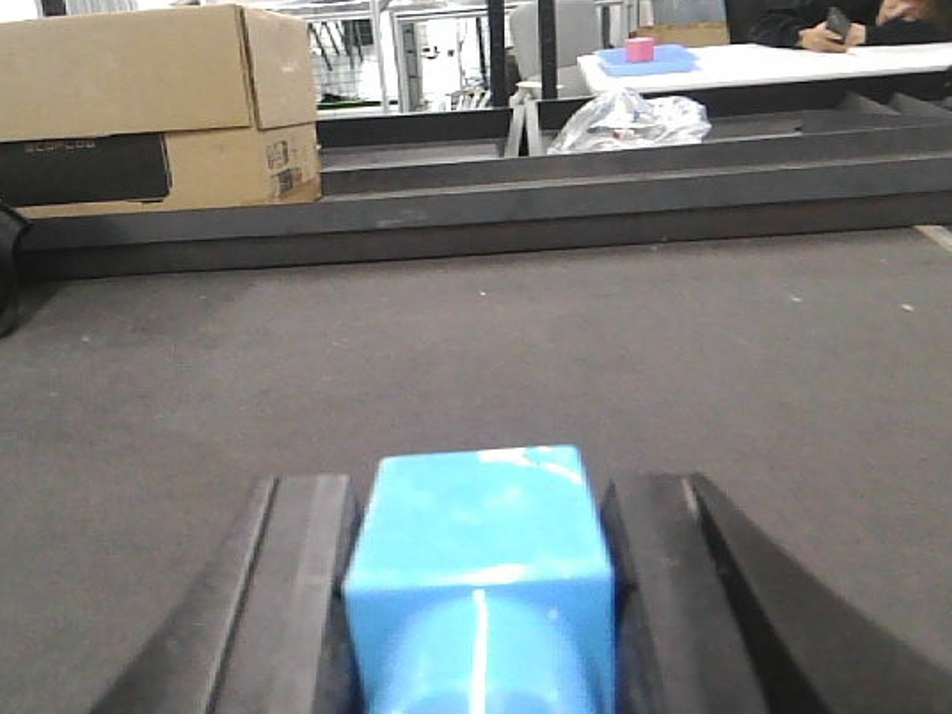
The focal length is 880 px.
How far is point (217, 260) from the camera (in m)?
1.01
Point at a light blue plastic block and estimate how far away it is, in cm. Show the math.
Pixel: (478, 587)
Edge pixels: (347, 605), (613, 600)
Size in pixels = sqrt((613 - 347)^2 + (605 - 600)^2) = 266 px
True size: about 2.7 cm
Depth = focal length * true size / size in pixels = 880 * 2.7 / 266 = 8.9 cm
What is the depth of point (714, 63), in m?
2.17
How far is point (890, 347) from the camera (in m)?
0.72
